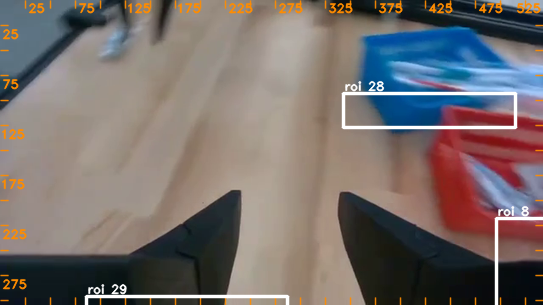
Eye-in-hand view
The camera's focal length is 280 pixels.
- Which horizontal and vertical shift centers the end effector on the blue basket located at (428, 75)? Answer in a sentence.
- Slide 16.4 centimetres to the right and 3.0 centimetres up.
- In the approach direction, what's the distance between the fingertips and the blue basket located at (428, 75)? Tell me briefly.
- Roughly 21.7 centimetres ahead of the tips.
